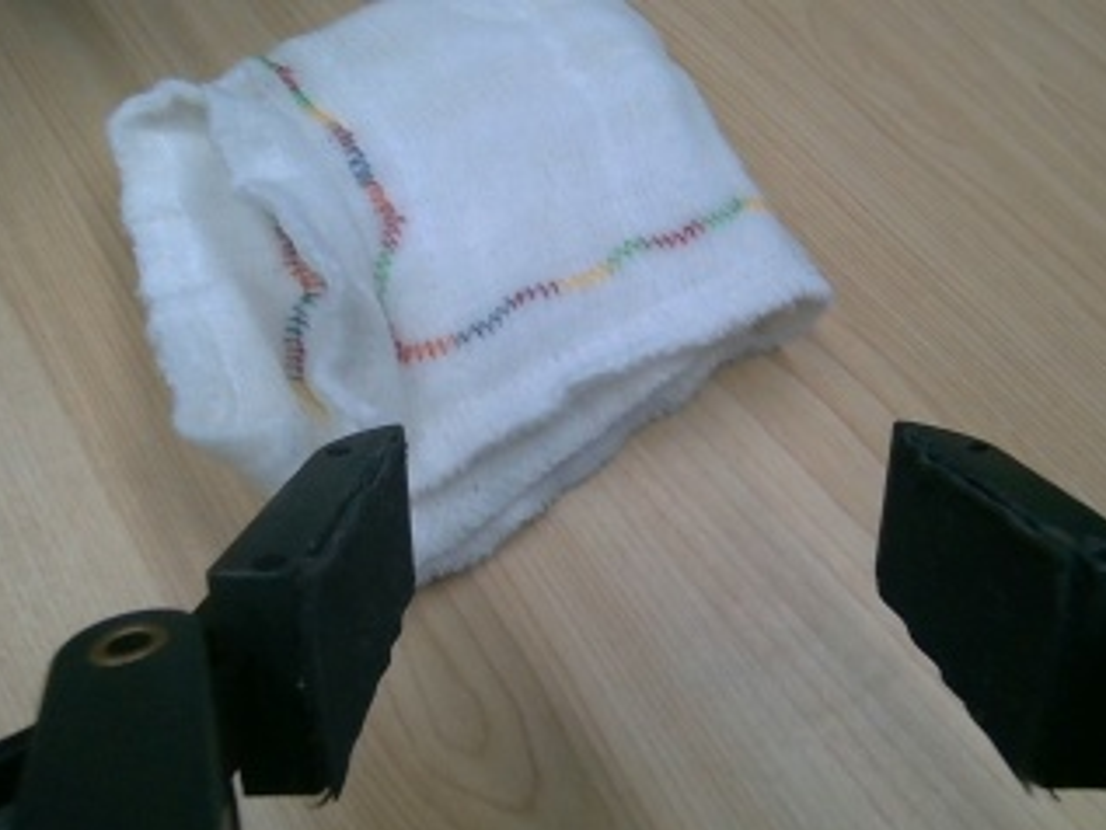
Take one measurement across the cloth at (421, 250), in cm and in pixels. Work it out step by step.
Physical size ≈ 14.4 cm
Endpoints: (176, 415), (683, 74)
Apparent size = √((683 - 176)² + (415 - 74)²) = 611 px
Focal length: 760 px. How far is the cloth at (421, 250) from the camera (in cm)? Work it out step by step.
Distance from the camera = focal length · physical size / apparent size = 760 · 14.4 / 611 = 17.9 cm
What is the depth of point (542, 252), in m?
0.177
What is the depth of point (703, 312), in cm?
17.5
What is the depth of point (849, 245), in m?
0.227
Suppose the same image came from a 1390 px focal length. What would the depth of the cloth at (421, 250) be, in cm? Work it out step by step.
Distance from the camera = focal length · physical size / apparent size = 1390 · 14.4 / 611 = 32.8 cm
